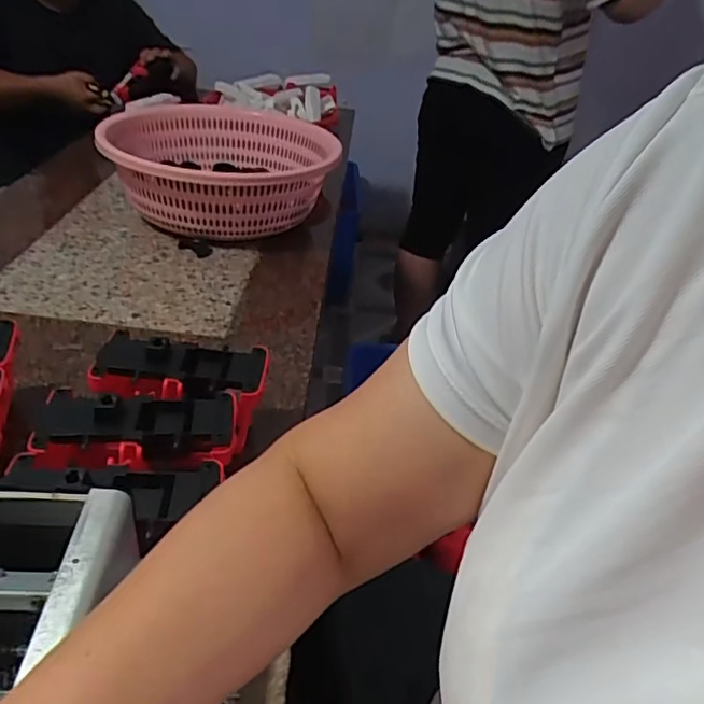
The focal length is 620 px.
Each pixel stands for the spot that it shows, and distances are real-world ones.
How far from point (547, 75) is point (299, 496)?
4.210 feet

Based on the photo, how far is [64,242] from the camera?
3.125 ft

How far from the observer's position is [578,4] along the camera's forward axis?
1.239m

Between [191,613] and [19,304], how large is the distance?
67.7 centimetres

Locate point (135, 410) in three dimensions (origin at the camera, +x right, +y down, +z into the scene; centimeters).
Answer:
(-17.7, 4.8, 51.0)

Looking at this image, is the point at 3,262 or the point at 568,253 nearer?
the point at 568,253

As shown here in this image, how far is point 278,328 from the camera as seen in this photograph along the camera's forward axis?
0.827 m

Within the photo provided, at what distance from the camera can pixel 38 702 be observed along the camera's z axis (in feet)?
0.689

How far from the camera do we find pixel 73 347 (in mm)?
738

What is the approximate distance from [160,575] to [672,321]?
22.1cm

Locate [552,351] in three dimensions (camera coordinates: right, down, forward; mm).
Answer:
(75, 0, 233)

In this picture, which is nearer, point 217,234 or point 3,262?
point 3,262

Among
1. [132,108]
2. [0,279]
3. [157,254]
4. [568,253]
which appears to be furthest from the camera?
[132,108]

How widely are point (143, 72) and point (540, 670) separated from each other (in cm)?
161.1

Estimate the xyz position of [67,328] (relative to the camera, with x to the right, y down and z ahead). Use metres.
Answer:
(-0.351, -0.029, 0.770)

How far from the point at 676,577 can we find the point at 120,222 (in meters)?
1.015

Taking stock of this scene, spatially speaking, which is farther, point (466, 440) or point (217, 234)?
point (217, 234)

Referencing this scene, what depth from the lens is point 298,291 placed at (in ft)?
3.074

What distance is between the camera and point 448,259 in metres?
1.915

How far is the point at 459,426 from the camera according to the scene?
267 mm

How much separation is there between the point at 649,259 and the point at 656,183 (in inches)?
1.08

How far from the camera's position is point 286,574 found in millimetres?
285

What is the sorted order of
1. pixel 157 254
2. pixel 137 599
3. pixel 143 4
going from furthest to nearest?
pixel 143 4, pixel 157 254, pixel 137 599
